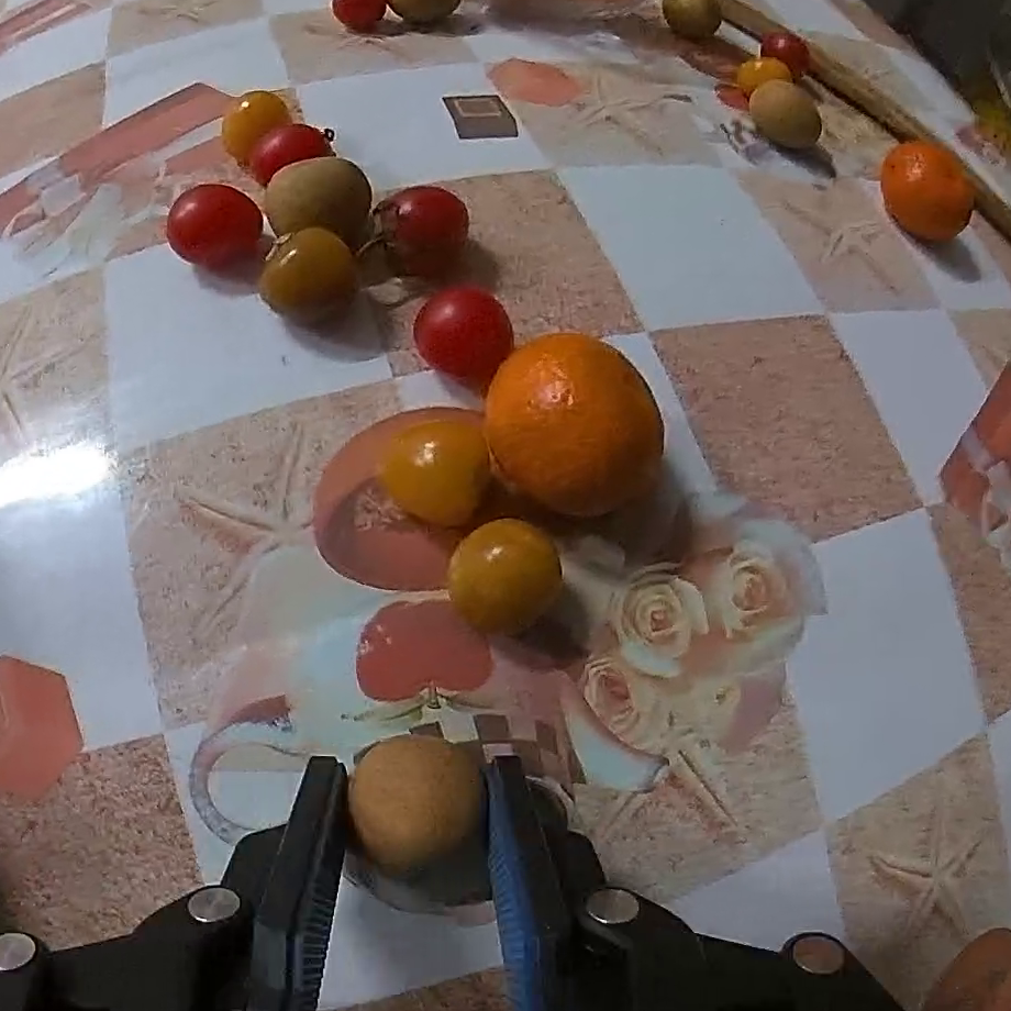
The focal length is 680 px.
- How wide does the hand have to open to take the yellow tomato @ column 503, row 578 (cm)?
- 2.2 centimetres.
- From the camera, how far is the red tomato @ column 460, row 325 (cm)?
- 13.4 centimetres.
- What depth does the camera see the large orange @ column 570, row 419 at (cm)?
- 11.4 centimetres.
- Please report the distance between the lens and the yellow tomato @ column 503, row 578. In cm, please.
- 12.0 centimetres.
